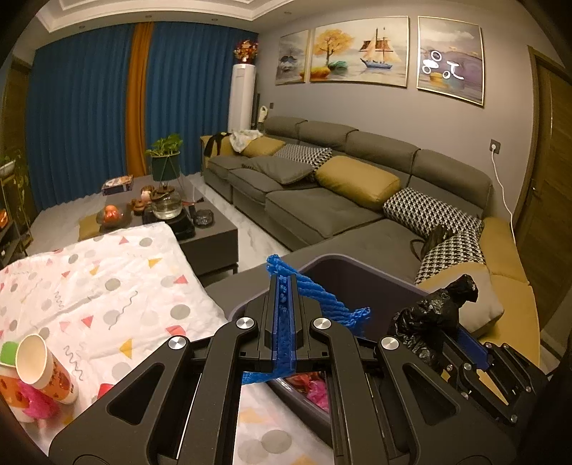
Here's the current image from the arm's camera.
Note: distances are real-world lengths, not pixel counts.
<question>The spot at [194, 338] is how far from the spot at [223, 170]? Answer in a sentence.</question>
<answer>The distance separating the spot at [223, 170] and the spot at [194, 338] is roughly 2.00 metres.</answer>
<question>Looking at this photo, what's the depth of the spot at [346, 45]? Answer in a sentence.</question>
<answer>The spot at [346, 45] has a depth from the camera of 1.61 metres.</answer>
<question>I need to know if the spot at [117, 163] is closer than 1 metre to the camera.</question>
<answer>No.</answer>
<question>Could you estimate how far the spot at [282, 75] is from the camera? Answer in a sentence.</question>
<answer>The spot at [282, 75] is at a depth of 2.44 metres.</answer>
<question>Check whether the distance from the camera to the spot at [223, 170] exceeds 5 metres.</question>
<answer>No.</answer>
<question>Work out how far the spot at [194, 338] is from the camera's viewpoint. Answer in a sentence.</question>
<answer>The distance from the camera to the spot at [194, 338] is 0.25 metres.</answer>
